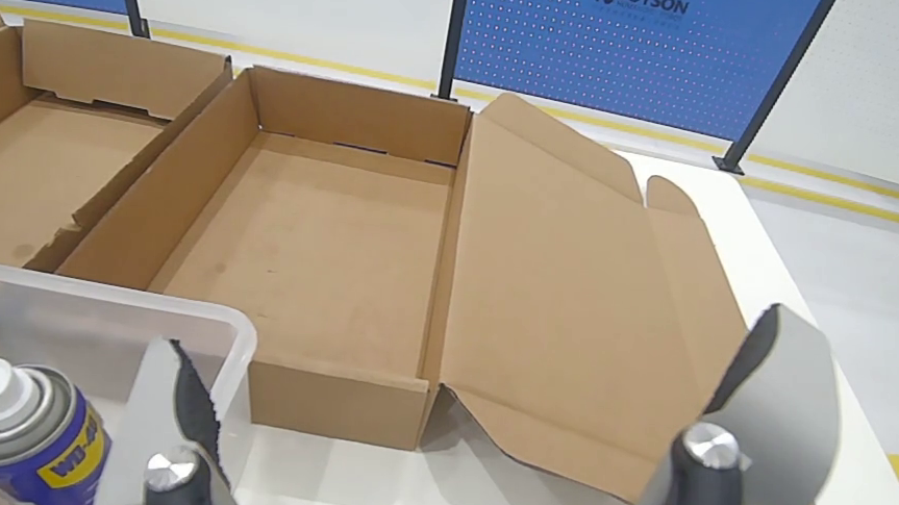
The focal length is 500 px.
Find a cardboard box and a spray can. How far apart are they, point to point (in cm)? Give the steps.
Cardboard box: pixel (398, 247), depth ~ 41.4 cm
Spray can: pixel (23, 426), depth ~ 16.8 cm
Difference across the image ~ 14.5 cm
Depth difference = 41.4 - 16.8 = 24.6 cm
Straight-line distance = sqrt(difference across the image**2 + depth difference**2) = sqrt(14.5**2 + 24.6**2) = 28.6 cm
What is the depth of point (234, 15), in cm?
223.5
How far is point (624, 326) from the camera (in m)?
0.362
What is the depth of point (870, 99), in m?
2.145
